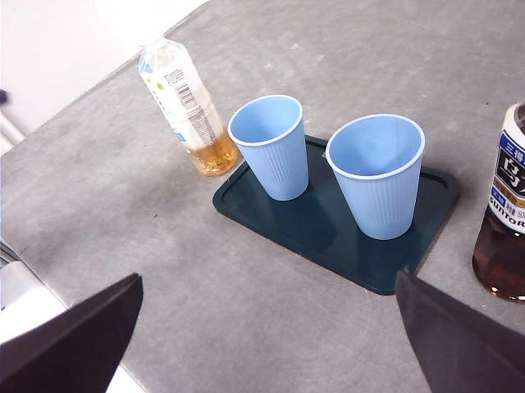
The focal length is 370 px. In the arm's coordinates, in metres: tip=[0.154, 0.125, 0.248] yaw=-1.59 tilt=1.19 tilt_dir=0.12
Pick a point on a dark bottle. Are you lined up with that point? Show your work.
Dark bottle: pixel (502, 213)
Spot straight below the gripper: below the image
Offset right in the image ≈ 0.124 m
Offset up in the image ≈ 0.103 m
Image right, in the arm's axes = (cos(yaw), sin(yaw)) = (cos(-1.59), sin(-1.59)) = (-0.019, -1.000)
Image up, in the arm's axes = (-sin(yaw), cos(yaw)) = (1.000, -0.019)
Move = offset right × image right + offset up × image up = 0.124 × (-0.019, -1.000) + 0.103 × (1.000, -0.019) = (0.101, -0.126) m
Goal = tip + move = (0.154, 0.125) + (0.101, -0.126) = (0.255, -0.001) m
Distance to move = √(0.101² + (-0.126)²) = 0.161 m
Lined up (within 0.02 m)? 0.161 ≥ 0.02, so no
